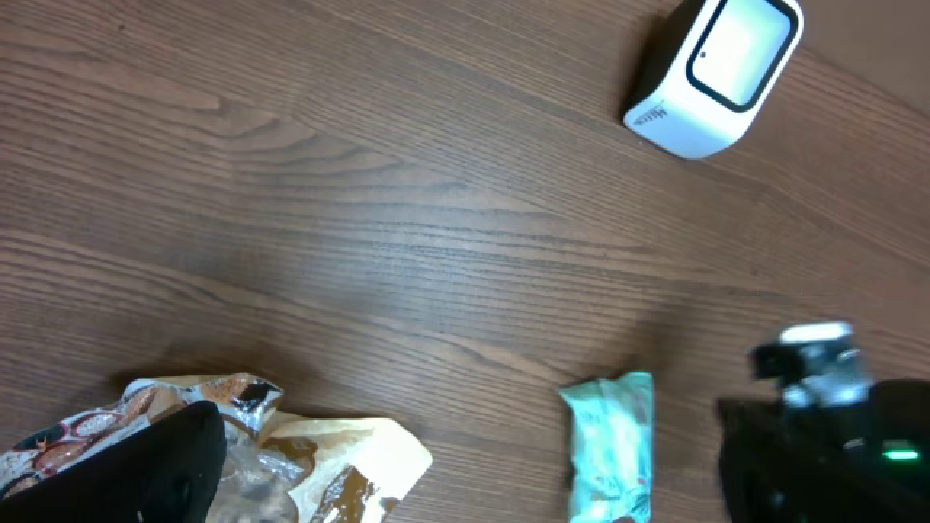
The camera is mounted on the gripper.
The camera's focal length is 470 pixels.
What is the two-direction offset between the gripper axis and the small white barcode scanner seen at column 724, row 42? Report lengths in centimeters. 19.9 cm to the right; 6.6 cm up
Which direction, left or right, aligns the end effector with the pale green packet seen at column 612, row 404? right
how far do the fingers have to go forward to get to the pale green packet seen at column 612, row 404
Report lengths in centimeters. 23.8 cm
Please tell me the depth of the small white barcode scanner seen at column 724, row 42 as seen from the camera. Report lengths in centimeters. 36.3 cm
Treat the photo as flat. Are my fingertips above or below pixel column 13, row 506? above
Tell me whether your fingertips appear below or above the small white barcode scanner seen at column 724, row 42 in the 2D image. below
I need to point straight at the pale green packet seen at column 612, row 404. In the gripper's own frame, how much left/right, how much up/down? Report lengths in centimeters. 12.3 cm to the right; 21.4 cm down
